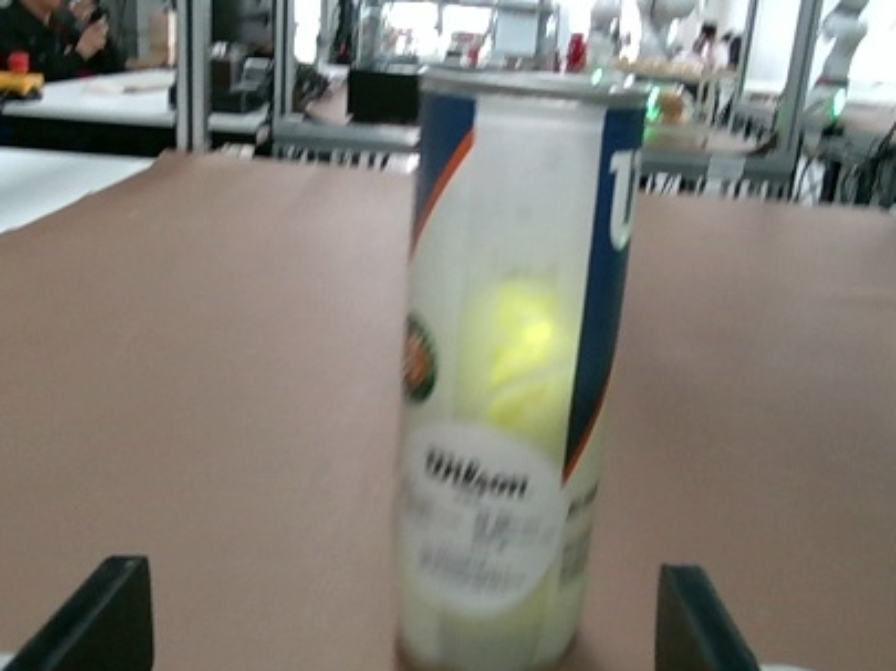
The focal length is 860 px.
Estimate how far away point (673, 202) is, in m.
1.284
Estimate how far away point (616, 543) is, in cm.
40.1
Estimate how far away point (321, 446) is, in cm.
47.4
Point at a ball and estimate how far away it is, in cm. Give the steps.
Location: (501, 355)
Edge pixels: (511, 433), (524, 277)
Size in the image = sqrt((524 - 511)**2 + (433 - 277)**2) = 157 px
True size ~ 5.1 cm
Distance from the camera = focal length * true size / size in the image = 860 * 5.1 / 157 = 27.9 cm
